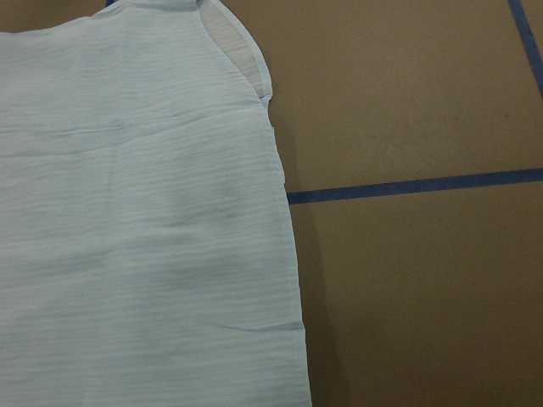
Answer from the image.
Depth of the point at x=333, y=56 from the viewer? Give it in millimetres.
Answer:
Its depth is about 354 millimetres.
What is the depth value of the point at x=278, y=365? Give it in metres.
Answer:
I'd estimate 0.255 metres.
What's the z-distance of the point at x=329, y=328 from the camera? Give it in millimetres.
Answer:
It's 263 millimetres away.
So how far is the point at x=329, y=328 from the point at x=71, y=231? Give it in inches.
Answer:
The distance is about 8.8 inches.
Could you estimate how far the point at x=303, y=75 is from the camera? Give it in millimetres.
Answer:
The point at x=303, y=75 sits about 351 millimetres away.
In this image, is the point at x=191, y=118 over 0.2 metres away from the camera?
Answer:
Yes.
